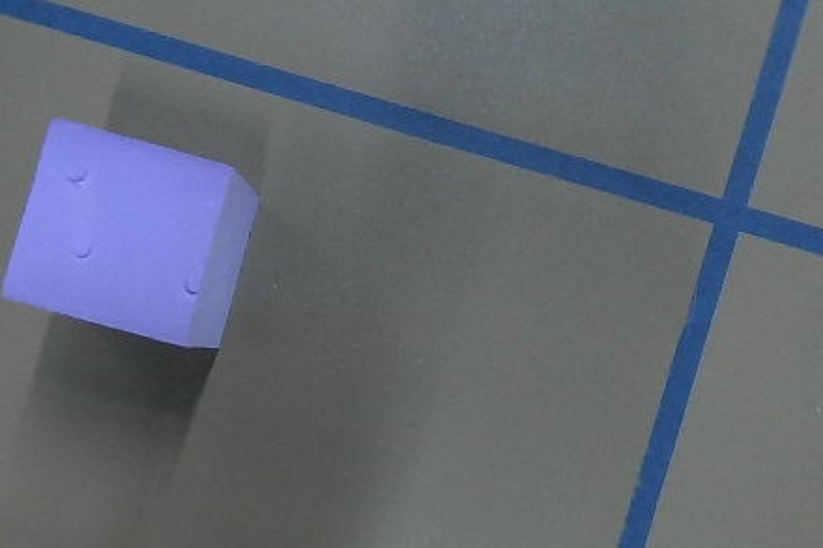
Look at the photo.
Operator: Looking at this photo, what's the depth of the purple block? Roughly is fine.
Robot: Around 11 in.
Operator: Is the purple block more than 1.4 in wide, edge to edge? (Y/N)
Robot: Y.
